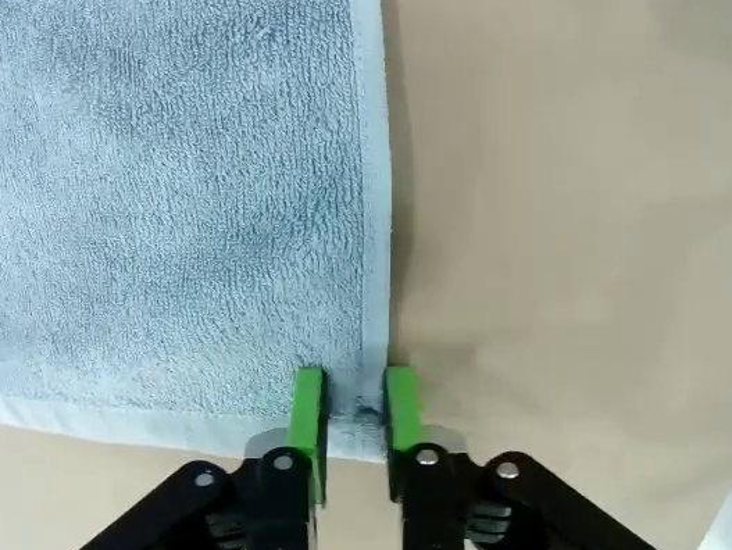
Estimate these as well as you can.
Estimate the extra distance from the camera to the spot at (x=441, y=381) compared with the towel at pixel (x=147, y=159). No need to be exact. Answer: 22 mm
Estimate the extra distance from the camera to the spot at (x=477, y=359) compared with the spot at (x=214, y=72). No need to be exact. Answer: 28 mm
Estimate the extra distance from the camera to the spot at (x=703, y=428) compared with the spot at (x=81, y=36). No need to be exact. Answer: 39 mm
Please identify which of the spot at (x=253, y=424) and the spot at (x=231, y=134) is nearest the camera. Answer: the spot at (x=231, y=134)
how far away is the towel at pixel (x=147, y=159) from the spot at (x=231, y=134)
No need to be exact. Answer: 27 mm
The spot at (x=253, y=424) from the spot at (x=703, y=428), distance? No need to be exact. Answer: 171 mm
